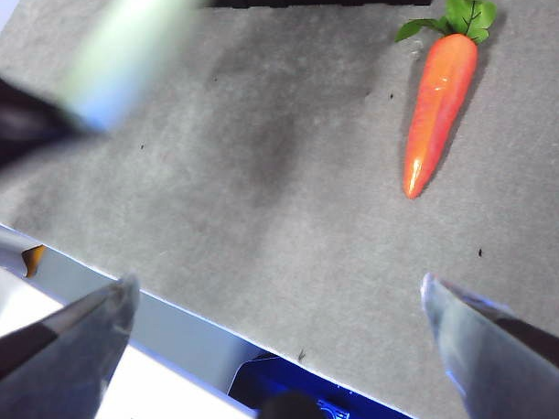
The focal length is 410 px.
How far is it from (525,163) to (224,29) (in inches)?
14.83

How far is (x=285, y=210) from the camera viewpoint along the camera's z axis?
39.1 cm

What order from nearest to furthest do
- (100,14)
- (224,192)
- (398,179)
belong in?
(398,179)
(224,192)
(100,14)

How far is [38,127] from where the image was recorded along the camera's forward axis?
9.46 inches

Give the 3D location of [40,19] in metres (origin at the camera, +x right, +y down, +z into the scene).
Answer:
(-0.416, -0.331, 0.722)

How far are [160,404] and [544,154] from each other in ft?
1.257

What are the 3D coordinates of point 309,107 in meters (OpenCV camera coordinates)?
(0.031, -0.105, 0.421)

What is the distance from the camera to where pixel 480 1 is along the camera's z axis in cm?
34.6

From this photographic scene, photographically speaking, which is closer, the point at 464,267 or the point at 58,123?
the point at 58,123

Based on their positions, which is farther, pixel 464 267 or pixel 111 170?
pixel 111 170

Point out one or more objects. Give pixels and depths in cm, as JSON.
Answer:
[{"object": "mottled bench", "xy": [258, 169], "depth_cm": 42.0}, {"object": "tapered carrot", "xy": [435, 111], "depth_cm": 33.1}]

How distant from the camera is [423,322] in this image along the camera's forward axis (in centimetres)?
31.0

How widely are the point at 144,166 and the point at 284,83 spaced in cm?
19.1

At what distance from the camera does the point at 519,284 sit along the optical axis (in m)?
0.293

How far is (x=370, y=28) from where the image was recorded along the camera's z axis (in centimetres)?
42.5

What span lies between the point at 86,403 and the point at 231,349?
3.639 feet

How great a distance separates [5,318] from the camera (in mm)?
499

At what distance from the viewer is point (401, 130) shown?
14.65 inches
